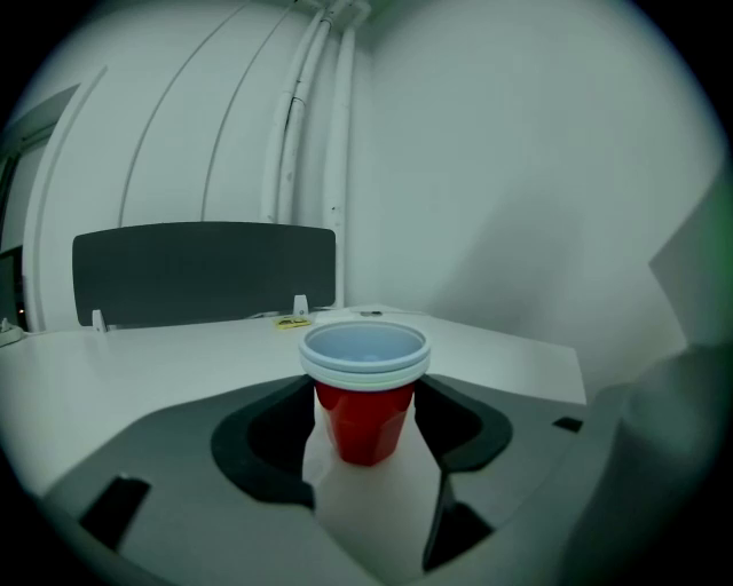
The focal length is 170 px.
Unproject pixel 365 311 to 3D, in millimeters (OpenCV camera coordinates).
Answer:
(-3, 56, 522)

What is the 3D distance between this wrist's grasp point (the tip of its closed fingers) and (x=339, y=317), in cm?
34.9

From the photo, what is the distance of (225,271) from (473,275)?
0.66m

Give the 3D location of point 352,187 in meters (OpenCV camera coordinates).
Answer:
(-0.063, -0.456, 0.672)

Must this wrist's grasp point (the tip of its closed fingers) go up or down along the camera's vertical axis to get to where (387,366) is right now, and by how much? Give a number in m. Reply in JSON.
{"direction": "up", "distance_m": 0.023}

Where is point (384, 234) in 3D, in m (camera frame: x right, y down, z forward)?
(0.076, -0.260, 0.730)

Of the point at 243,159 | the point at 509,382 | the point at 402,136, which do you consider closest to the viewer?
the point at 509,382

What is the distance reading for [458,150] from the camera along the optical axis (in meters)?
0.42

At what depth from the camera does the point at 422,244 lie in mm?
585

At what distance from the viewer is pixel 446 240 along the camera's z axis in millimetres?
513

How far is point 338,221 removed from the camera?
0.54 meters

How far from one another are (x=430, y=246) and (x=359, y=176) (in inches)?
17.83

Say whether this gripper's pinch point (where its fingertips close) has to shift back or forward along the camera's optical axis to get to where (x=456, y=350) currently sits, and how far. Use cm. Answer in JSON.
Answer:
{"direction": "forward", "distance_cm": 14.9}

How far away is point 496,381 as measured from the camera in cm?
16.4

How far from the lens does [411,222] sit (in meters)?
0.61

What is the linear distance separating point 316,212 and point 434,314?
1.823ft

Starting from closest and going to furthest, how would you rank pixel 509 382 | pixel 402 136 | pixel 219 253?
pixel 509 382 → pixel 219 253 → pixel 402 136

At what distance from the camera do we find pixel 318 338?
97 millimetres

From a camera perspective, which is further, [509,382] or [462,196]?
[462,196]

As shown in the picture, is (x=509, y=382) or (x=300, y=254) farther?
(x=300, y=254)

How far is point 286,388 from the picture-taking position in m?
0.07

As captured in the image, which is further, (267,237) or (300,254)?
(300,254)

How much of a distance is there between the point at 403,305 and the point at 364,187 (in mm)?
545

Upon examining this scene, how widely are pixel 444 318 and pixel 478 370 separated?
356 millimetres

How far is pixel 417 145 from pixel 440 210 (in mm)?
304

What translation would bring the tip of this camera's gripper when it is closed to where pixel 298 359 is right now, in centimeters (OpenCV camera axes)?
(-10.7, 4.3, 12.1)

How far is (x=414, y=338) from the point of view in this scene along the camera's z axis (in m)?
0.10
